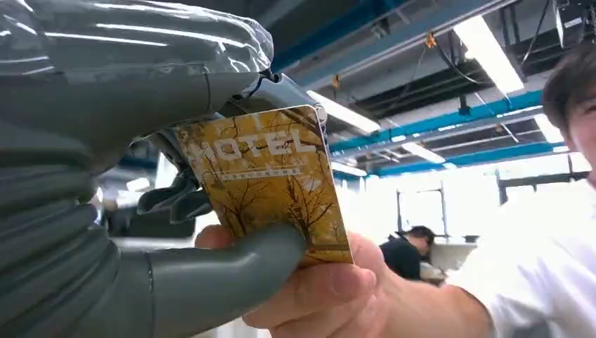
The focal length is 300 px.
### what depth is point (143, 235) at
35.0 inches.

